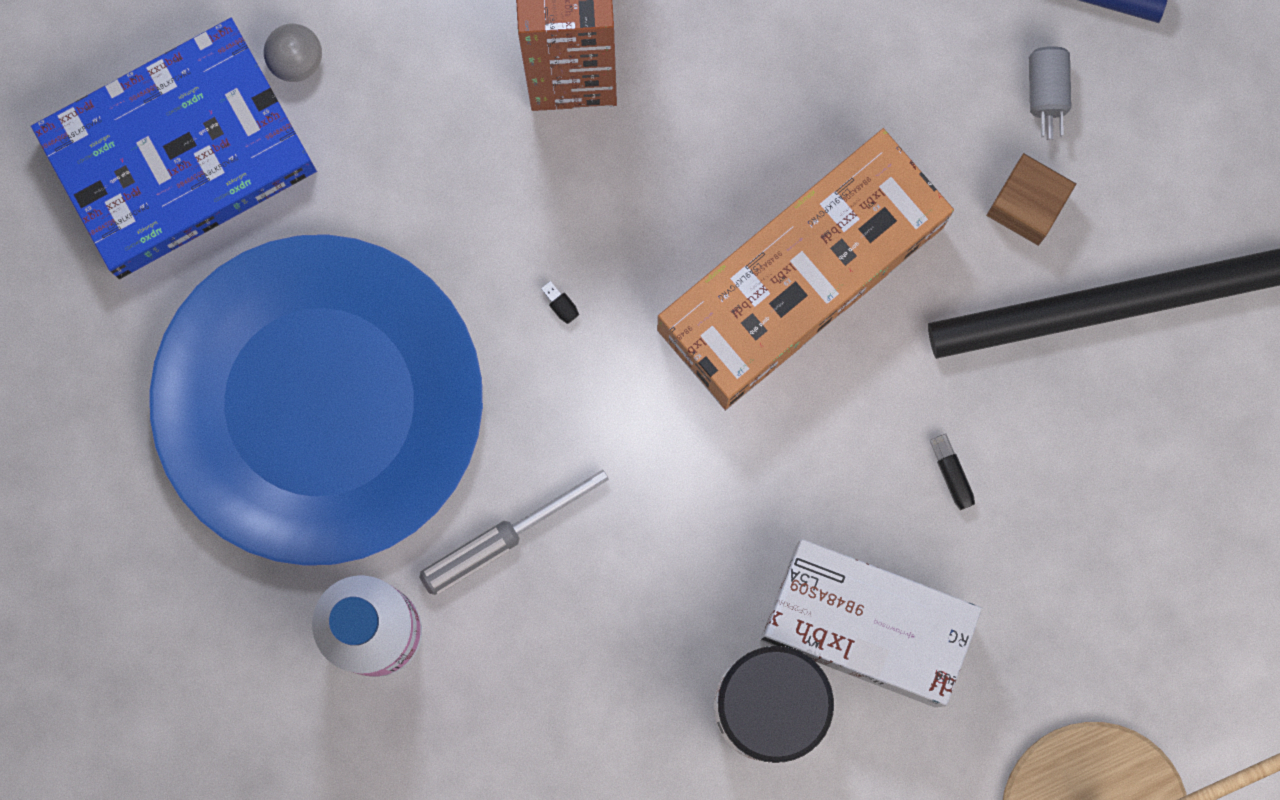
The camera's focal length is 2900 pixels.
1. How far is the ball at column 292, row 52 from where the picture was taken in feet?
Approximately 6.4ft.
2. How far is point column 534, row 739 from where the picture was taken in feet?
Approximately 6.4ft.
3. How far is the plug at column 952, row 472 from where the picture was taken in feet?
Approximately 6.4ft.
4. How far is the box at column 173, row 149 from where the picture was taken in feet?
Approximately 6.4ft.
5. How far is point column 275, row 8 from where the picture was taken in feet?
Approximately 6.6ft.
6. How far is point column 1137, row 773 from where the picture was taken in feet?
Approximately 6.3ft.
7. camera to point column 442, row 391 distance pls
(in feet)
Approximately 6.4ft.
8. Where along the depth axis is point column 1000, row 181, counting from the camera in feet?
Approximately 6.5ft.
